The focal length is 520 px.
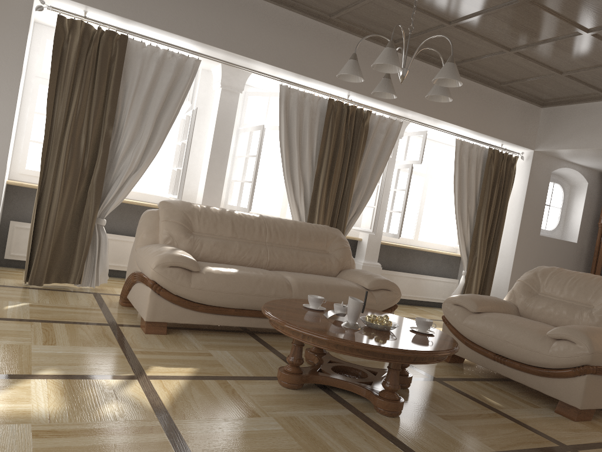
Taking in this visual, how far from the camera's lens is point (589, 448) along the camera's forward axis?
2767mm

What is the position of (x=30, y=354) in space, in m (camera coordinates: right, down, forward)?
(-1.40, 0.66, 2.69)

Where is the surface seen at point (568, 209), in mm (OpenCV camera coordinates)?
(3857, -242, 7527)

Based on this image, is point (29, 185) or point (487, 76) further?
point (487, 76)

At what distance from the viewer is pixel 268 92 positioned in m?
5.73

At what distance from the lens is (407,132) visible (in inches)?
276

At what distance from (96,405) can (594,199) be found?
7325mm

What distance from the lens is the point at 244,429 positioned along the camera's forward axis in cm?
225

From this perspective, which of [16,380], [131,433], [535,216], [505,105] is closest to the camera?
[131,433]

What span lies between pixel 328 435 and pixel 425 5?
144 inches

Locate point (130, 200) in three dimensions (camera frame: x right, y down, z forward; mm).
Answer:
(-1666, -245, 5104)

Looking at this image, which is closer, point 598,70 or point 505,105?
point 598,70

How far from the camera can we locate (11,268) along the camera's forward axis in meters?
4.85

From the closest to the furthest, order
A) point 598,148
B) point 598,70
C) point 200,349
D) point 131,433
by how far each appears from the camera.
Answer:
point 131,433 < point 200,349 < point 598,70 < point 598,148

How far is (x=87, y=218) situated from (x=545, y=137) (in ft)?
18.0

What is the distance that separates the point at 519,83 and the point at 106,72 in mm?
4457

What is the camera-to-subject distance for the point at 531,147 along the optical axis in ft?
22.0

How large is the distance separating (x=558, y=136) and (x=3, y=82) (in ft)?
19.7

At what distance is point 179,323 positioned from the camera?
3.88 metres

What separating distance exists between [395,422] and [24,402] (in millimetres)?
1711

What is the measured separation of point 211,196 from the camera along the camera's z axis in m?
5.35

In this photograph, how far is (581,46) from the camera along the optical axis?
186 inches

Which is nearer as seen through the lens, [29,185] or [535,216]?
[29,185]
